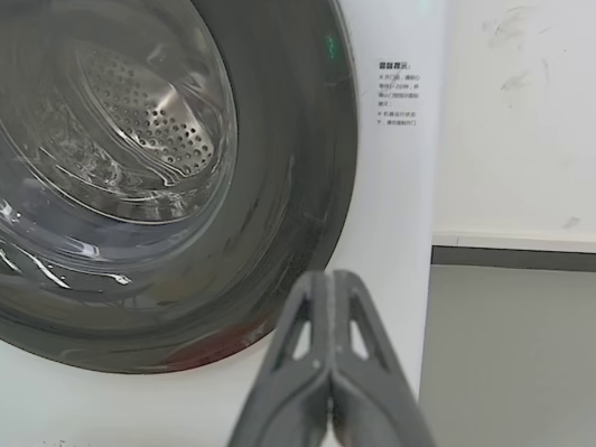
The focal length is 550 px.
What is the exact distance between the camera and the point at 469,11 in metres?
0.923

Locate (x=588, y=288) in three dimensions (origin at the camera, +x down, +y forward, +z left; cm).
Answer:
(12.5, 103.8, -55.9)

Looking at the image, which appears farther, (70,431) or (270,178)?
(70,431)

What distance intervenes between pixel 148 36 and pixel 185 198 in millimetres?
149

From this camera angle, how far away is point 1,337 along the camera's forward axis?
563 mm

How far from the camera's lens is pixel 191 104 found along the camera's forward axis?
50.1 cm

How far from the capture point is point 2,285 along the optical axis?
54.3 cm

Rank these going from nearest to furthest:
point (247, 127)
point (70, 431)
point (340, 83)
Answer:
point (340, 83)
point (247, 127)
point (70, 431)

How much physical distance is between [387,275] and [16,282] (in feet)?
1.167

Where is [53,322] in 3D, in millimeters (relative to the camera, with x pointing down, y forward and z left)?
(97, 545, 240)

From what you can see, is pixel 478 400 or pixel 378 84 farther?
pixel 478 400

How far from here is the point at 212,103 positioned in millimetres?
491

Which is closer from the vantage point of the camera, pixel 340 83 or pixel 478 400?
pixel 340 83

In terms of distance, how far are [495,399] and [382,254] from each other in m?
0.463

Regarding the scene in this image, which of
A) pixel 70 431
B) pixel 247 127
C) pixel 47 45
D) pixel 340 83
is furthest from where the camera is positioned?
pixel 70 431

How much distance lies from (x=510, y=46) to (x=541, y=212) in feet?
1.033

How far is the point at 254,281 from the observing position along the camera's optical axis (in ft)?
1.529

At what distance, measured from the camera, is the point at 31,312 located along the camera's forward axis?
0.546 metres

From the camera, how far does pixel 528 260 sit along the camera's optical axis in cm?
109.2

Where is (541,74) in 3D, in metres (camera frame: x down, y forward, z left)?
(-0.254, 0.943, -0.415)

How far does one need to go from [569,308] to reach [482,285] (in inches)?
6.49

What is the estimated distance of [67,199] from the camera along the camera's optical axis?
586mm
